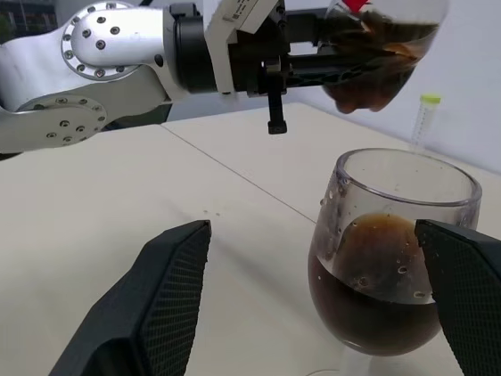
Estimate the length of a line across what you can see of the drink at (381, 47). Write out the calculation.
Actual span ~ 6.0 cm
Endpoints: (380, 107), (382, 15)
Span in the image = sqrt((382 - 380)**2 + (107 - 15)**2) = 92 px
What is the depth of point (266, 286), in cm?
32.5
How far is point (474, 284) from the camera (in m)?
0.075
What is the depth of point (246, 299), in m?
0.309
